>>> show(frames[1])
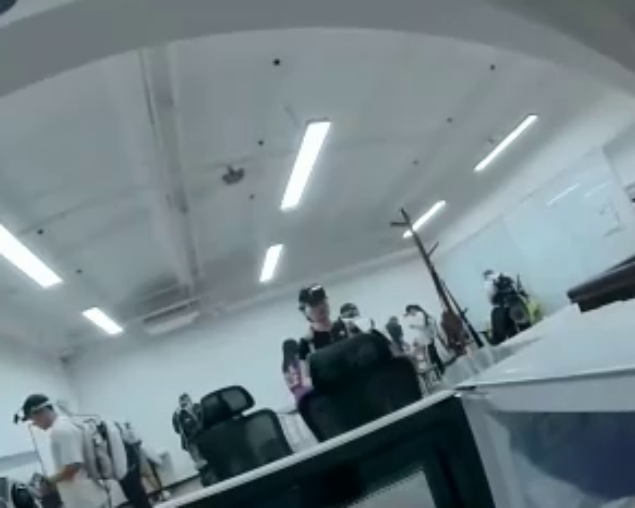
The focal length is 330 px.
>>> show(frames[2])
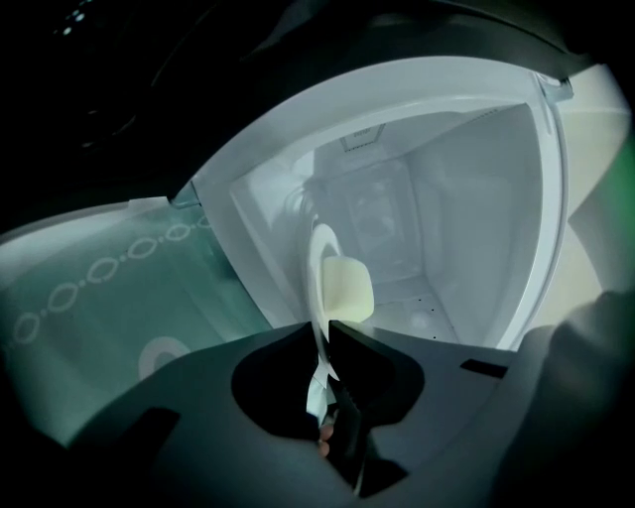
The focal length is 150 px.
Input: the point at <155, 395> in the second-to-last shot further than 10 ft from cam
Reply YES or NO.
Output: YES.
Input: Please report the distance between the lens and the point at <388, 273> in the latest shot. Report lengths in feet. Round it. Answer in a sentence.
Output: The distance from the camera to the point at <388, 273> in the latest shot is 1 ft.
